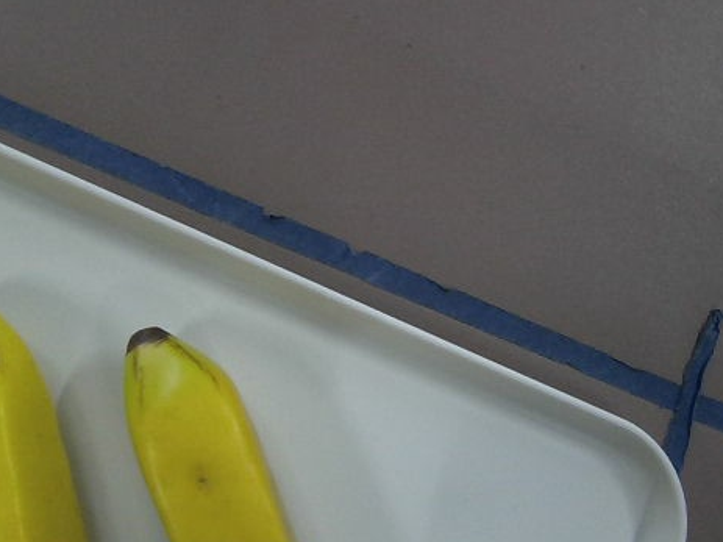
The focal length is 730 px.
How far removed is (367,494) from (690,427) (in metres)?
0.121

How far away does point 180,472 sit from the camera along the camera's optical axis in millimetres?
198

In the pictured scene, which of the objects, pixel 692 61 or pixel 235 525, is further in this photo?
pixel 692 61

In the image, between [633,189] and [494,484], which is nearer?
[494,484]

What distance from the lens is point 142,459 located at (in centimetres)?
20.0

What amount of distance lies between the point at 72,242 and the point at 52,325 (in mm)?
26

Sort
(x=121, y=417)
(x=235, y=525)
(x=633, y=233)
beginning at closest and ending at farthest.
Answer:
(x=235, y=525) < (x=121, y=417) < (x=633, y=233)

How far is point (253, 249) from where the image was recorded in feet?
0.784

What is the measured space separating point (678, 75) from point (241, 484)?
222 mm

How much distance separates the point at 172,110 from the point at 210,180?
0.026m

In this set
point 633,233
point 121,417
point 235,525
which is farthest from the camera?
point 633,233

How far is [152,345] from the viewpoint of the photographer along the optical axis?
0.204 m

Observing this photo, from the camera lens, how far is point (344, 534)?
230mm

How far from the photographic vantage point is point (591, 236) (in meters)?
0.264

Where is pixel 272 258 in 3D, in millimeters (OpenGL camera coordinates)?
(-29, 4, -240)

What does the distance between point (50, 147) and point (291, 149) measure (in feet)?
0.249

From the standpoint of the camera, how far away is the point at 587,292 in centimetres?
26.0

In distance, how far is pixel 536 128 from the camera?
0.870 ft

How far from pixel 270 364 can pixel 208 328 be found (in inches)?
0.90

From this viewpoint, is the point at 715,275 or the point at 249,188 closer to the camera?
the point at 249,188

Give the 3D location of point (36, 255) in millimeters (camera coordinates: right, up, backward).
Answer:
(-99, 5, -224)

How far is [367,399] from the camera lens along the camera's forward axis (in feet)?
0.778

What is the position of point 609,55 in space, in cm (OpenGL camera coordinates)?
(9.5, 8.3, -27.6)
